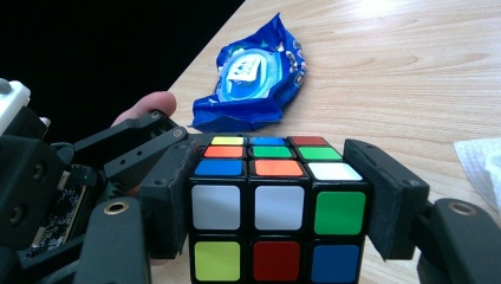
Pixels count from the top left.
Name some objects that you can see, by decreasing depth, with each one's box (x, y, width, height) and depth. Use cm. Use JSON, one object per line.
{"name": "blue wet wipes pack", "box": [191, 14, 116, 119], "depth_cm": 33.0}
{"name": "white tissue", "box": [454, 138, 47, 79], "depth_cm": 17.3}

